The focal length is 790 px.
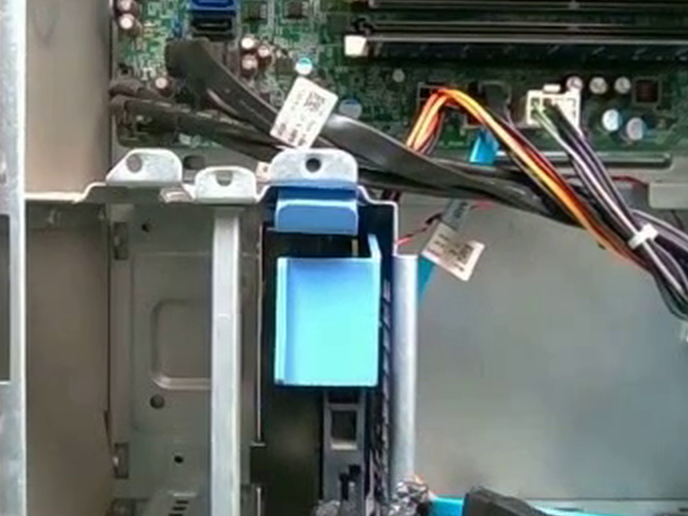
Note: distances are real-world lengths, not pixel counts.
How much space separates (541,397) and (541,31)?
0.144 m

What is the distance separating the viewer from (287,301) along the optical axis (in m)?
0.160

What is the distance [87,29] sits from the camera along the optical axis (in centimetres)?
26.2

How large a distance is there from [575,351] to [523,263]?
0.042 metres

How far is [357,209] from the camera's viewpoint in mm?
160

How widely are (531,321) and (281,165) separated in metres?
0.193

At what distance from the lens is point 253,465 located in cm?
16.7

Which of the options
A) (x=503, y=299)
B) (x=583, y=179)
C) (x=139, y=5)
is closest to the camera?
(x=583, y=179)

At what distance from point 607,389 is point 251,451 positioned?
0.668 ft

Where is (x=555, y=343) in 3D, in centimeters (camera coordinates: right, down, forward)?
(8.5, 3.4, 32.5)

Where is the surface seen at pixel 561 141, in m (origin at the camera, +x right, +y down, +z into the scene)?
(0.071, -0.039, 0.261)

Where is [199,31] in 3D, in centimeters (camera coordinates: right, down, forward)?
(-5.4, -8.4, 28.9)

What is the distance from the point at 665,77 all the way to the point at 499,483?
0.569ft

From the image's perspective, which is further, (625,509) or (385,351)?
(625,509)

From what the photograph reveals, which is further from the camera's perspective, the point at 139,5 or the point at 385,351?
the point at 139,5

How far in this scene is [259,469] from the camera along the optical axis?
0.547ft

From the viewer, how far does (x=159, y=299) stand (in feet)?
1.028

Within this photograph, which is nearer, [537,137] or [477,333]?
[537,137]

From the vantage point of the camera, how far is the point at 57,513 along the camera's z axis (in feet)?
0.763

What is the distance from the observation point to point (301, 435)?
0.167 m

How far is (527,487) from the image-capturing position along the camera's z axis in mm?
329

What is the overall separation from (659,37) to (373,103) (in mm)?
108

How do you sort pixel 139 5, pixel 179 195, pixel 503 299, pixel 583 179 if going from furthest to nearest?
pixel 503 299 > pixel 139 5 > pixel 583 179 > pixel 179 195
